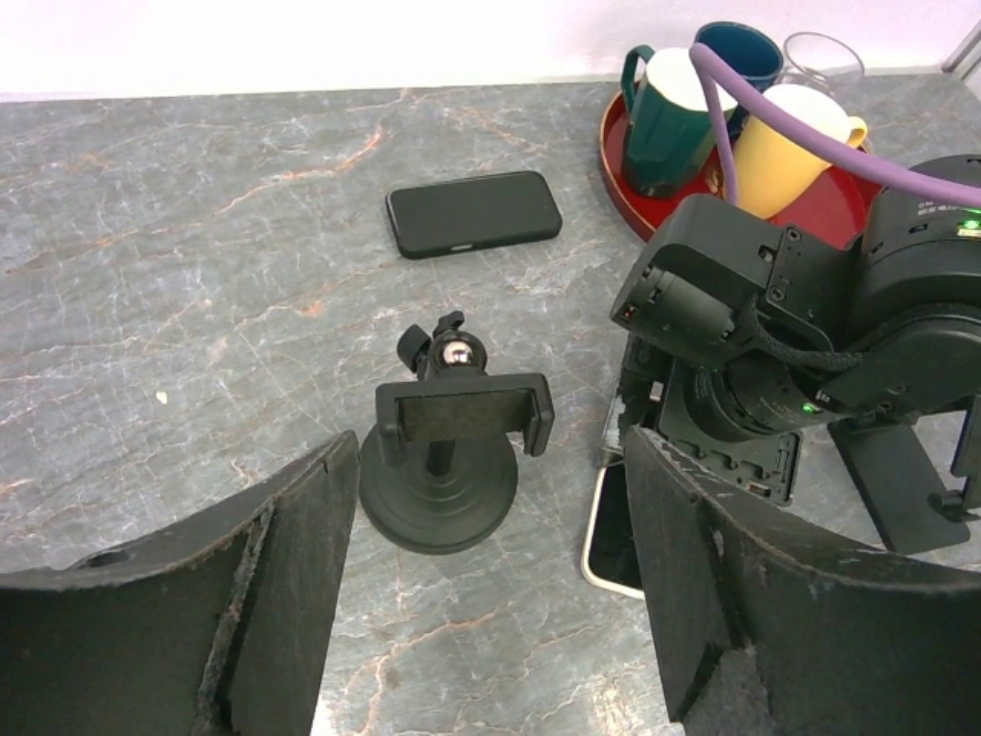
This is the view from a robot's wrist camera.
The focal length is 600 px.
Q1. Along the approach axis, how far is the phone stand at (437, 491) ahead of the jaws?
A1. 11 cm

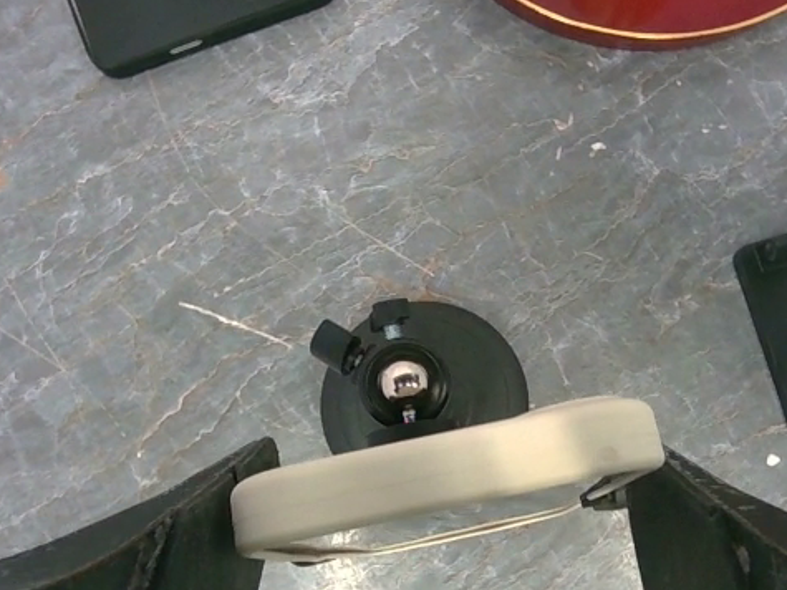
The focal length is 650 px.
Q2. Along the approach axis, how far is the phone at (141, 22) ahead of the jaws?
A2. 31 cm

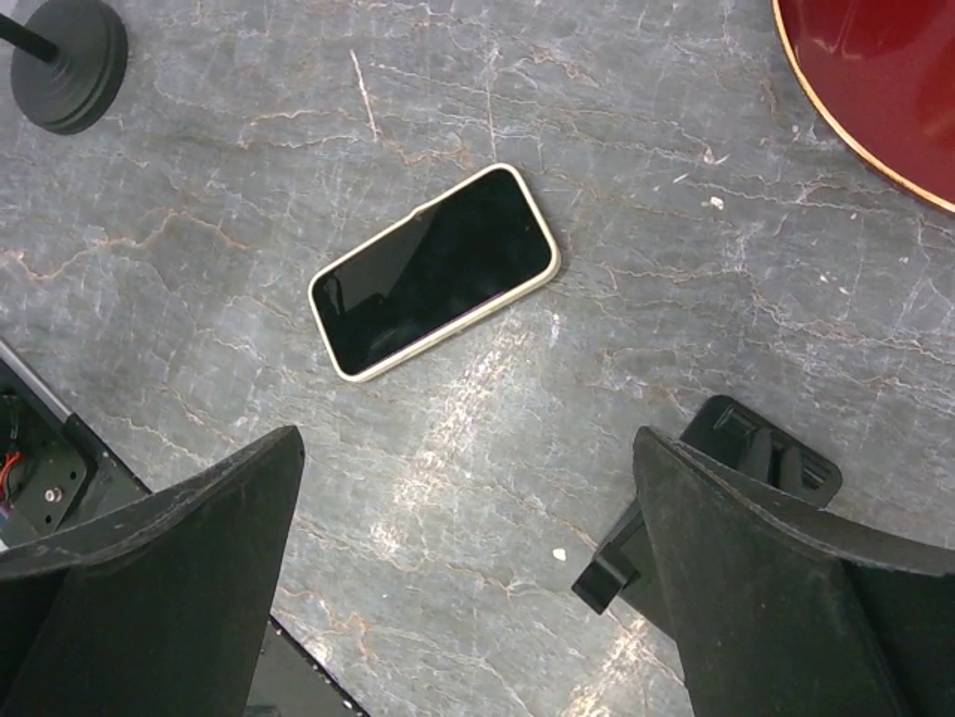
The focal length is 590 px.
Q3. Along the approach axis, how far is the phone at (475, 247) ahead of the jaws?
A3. 18 cm

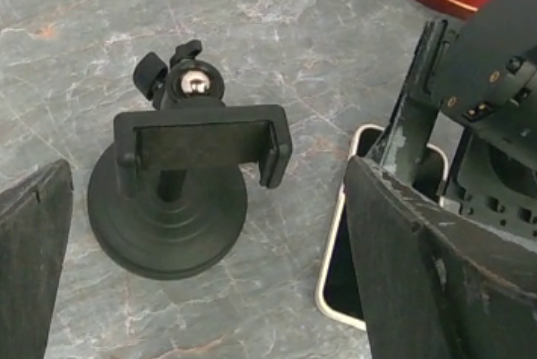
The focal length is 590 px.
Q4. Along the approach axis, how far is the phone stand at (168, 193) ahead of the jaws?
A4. 12 cm

